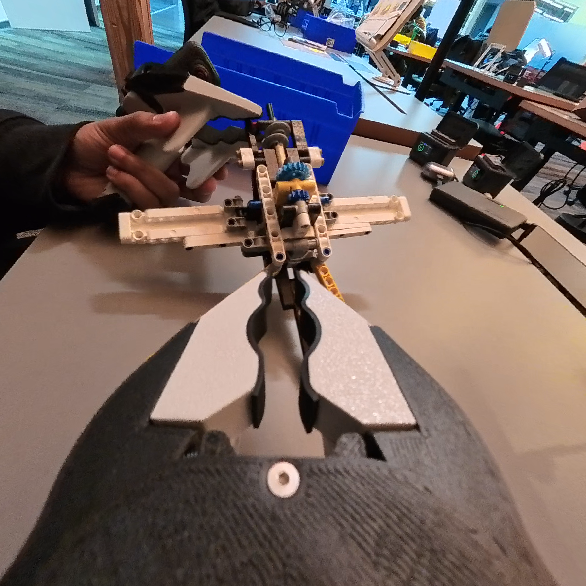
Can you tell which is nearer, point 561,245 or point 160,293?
point 160,293

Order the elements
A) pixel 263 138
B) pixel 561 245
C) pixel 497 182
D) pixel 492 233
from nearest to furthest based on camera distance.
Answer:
pixel 263 138 → pixel 492 233 → pixel 561 245 → pixel 497 182

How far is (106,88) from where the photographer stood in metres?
2.305

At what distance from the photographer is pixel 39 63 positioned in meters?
2.338

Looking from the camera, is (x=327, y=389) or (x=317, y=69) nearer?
(x=327, y=389)

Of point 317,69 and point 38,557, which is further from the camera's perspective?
point 317,69

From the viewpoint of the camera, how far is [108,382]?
0.521 ft

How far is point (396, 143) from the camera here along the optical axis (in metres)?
0.649

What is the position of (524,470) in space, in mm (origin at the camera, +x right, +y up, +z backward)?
(157, -121, -185)

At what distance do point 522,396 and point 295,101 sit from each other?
1.250 ft

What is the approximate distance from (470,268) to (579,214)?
3.447 metres

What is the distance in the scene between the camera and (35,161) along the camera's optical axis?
20.9cm

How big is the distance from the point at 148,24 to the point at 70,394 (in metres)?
1.912

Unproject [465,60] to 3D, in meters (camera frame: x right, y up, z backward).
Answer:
(2.183, 2.953, -3.495)

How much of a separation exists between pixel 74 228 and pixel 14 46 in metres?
4.042

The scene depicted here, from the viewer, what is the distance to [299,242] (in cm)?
16.2

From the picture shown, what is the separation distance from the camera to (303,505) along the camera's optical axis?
0.046 metres

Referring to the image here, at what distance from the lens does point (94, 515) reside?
0.143 ft

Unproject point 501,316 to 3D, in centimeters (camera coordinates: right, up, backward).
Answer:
(22.3, -2.6, -29.3)

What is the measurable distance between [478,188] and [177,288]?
563mm

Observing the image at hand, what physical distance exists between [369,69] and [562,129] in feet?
4.235

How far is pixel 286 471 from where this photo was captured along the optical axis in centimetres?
5.2

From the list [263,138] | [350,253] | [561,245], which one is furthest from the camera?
[561,245]
